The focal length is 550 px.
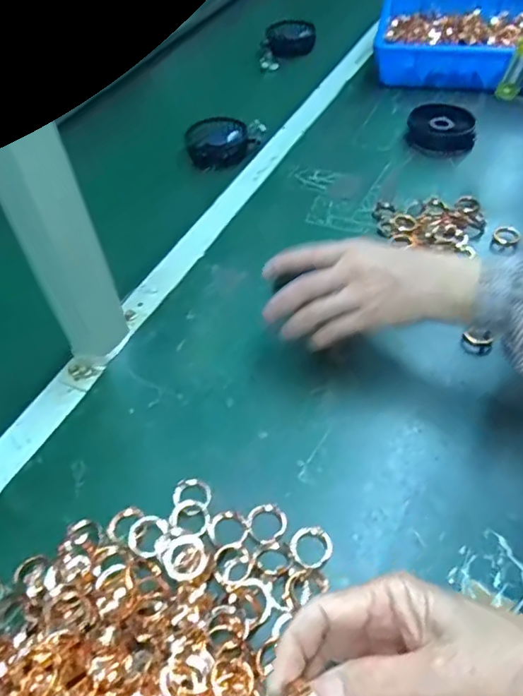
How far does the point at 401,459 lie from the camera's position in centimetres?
42.7

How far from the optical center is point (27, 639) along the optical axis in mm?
338

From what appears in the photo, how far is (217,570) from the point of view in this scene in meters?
0.37

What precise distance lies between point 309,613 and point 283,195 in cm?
49.9

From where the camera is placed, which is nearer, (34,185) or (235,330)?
(34,185)

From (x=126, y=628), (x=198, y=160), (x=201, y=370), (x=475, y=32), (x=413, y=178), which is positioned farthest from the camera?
(x=475, y=32)

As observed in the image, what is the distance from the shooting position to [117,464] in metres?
0.44

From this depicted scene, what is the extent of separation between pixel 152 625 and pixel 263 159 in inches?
22.69

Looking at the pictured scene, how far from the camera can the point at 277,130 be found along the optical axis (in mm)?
775

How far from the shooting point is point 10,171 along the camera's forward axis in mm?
368

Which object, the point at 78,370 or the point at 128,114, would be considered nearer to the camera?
the point at 78,370

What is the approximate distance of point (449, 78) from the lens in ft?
2.52

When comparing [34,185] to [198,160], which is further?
[198,160]

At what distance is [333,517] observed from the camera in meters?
0.41

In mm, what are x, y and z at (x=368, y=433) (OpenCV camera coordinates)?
(87, 69, 443)

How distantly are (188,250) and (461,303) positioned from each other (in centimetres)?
31.1

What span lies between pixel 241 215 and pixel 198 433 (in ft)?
0.95

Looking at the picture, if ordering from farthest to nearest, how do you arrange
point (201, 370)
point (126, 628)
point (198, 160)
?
point (198, 160) → point (201, 370) → point (126, 628)

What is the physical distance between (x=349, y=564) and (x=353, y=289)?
8.03 inches

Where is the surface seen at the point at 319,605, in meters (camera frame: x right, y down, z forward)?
(0.030, 0.133, 0.282)

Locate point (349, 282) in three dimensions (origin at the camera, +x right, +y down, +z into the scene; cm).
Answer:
(7.0, -5.2, 43.6)

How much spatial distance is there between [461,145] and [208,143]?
328 millimetres

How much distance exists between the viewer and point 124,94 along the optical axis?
0.90 m
